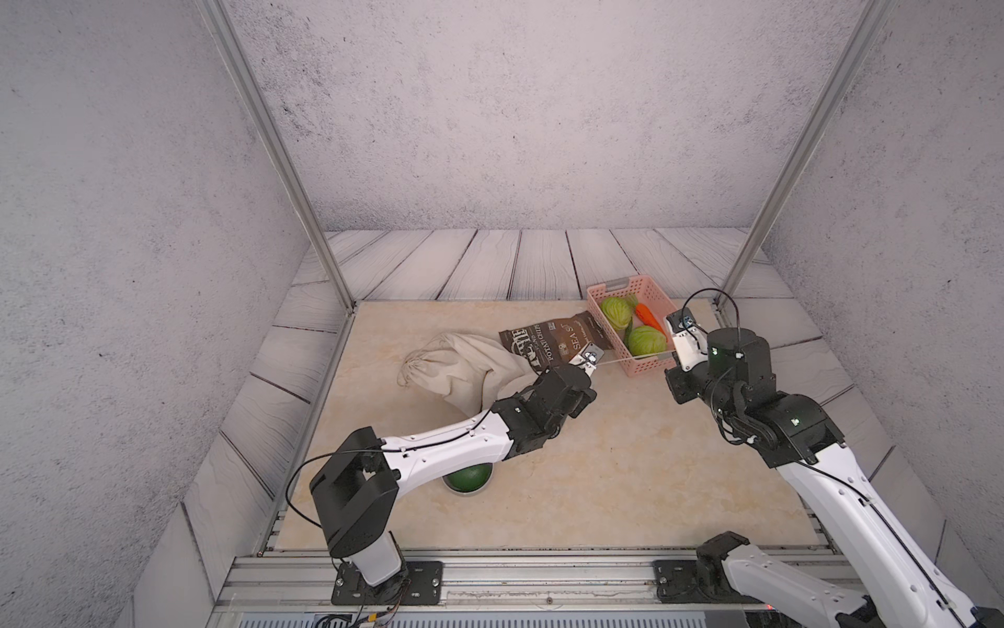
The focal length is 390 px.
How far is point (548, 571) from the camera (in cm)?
76.3
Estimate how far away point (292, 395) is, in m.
0.970
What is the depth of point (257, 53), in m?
0.772
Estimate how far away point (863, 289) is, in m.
0.769
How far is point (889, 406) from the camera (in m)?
0.721
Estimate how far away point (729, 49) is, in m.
0.774
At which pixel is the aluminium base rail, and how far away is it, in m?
(562, 579), 0.758 m
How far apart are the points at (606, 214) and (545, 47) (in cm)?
40.9
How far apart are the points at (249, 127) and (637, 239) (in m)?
0.952
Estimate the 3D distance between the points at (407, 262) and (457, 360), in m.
0.385
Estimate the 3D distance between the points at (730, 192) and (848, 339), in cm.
43.7
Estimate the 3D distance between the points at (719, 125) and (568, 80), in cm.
35.6
